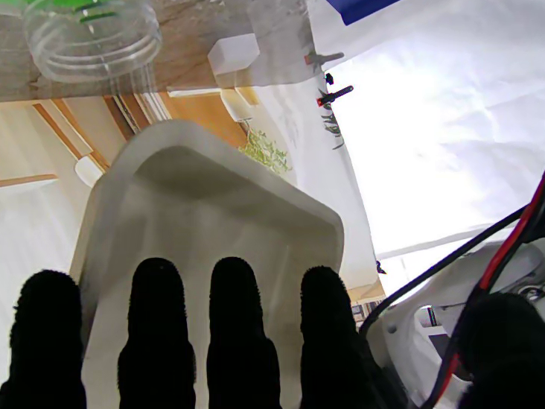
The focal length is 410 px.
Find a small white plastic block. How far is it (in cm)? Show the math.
Position in the image: (234, 53)
Edge pixels: (208, 59), (258, 48)
Apparent span = sqrt((258 - 208)^2 + (59 - 48)^2) = 51 px
Real span: about 7.5 cm
Depth = focal length * real span / apparent span = 410 * 7.5 / 51 = 60.3 cm
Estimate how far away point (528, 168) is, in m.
1.562
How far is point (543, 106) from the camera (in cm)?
149.8
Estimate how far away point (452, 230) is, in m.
1.698
